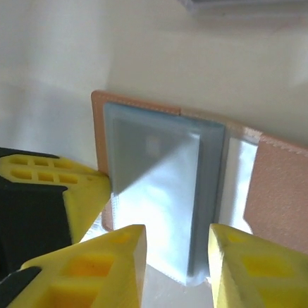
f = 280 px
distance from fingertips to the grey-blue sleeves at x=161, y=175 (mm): 50
